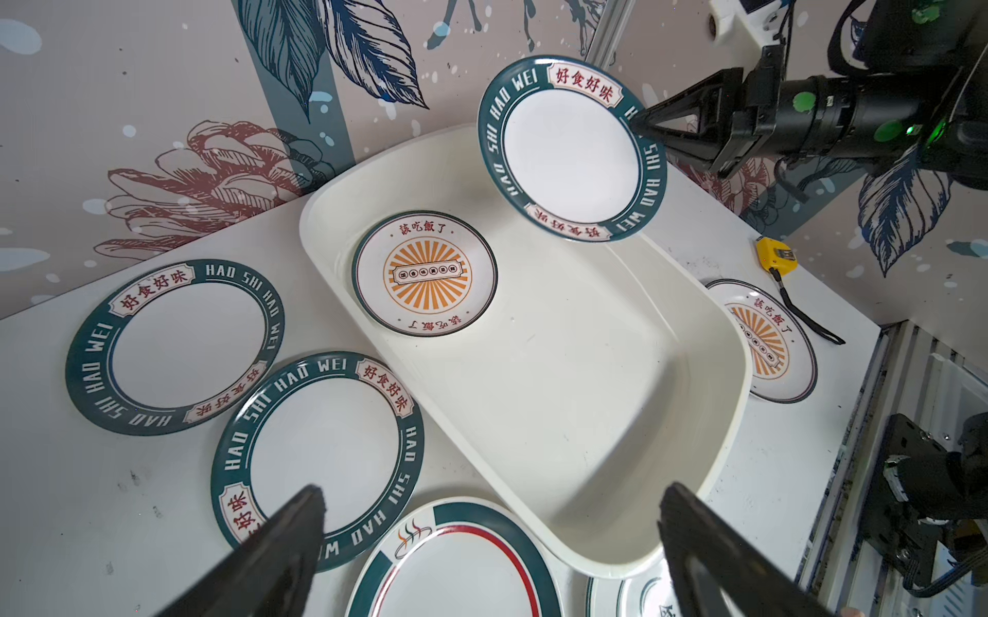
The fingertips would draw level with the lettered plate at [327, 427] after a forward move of 19.1 centimeters.
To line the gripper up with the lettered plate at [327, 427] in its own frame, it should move 16.2 centimeters left and 17.1 centimeters down.
